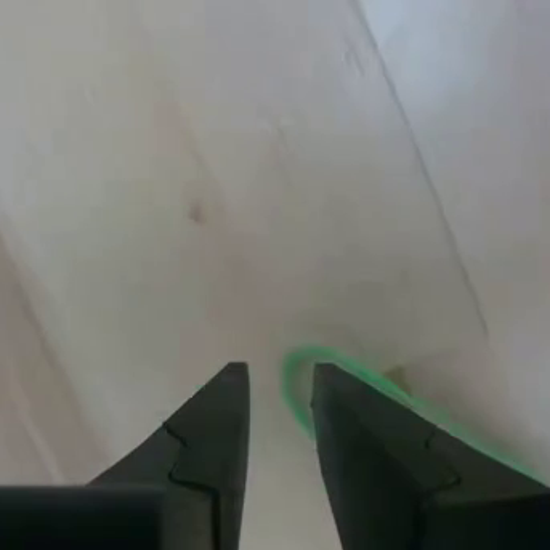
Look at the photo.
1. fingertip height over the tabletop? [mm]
17
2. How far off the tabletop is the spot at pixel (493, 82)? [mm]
0
